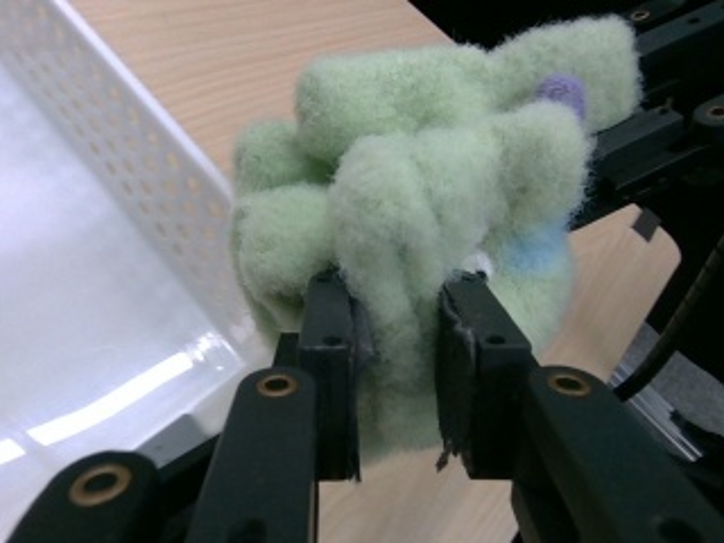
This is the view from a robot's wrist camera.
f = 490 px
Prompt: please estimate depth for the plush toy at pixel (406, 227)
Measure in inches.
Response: Approx. 3.4 inches

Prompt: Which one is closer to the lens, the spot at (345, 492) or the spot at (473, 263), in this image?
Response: The spot at (473, 263)

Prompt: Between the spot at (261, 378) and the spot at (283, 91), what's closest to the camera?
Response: The spot at (261, 378)

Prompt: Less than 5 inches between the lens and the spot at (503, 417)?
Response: Yep

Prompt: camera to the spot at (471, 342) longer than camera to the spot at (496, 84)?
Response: Nope

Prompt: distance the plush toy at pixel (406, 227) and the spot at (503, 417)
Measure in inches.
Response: Approx. 1.4 inches

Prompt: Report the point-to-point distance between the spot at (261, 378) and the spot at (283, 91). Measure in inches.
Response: Approx. 13.6 inches

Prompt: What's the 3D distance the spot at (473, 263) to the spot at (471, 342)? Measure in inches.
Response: Approx. 1.1 inches

